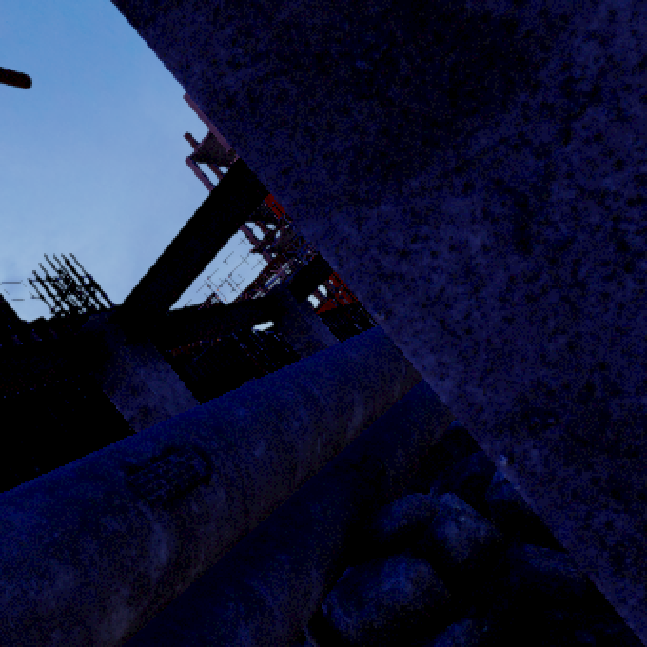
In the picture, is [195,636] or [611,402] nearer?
[611,402]

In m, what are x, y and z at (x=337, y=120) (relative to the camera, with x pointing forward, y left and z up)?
(0.80, -0.02, 0.25)

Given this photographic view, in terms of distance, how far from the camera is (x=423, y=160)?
2.50 feet

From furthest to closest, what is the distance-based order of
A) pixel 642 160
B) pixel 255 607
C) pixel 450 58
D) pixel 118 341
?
pixel 118 341, pixel 255 607, pixel 450 58, pixel 642 160

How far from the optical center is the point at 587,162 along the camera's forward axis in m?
0.70

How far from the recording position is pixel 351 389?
3973mm

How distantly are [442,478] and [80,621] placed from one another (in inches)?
174

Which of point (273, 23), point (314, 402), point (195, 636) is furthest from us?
point (314, 402)

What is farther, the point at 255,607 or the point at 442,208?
the point at 255,607

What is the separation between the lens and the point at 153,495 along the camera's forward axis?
2164 millimetres

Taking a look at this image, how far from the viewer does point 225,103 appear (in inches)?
33.6

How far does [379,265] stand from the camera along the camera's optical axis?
799 mm

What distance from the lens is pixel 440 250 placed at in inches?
30.2

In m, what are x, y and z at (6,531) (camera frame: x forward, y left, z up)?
(1.72, 0.94, -0.62)

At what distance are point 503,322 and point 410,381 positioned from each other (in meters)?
4.55

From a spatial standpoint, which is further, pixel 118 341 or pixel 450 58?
pixel 118 341

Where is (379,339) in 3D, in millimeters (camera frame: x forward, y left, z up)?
(5056, -456, -162)

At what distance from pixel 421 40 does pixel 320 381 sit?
3081mm

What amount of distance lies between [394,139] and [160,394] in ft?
22.9

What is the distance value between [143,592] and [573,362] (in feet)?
5.83

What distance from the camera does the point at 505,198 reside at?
0.73 meters

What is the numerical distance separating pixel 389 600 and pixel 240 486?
64.2 inches

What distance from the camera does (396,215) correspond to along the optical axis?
783 millimetres
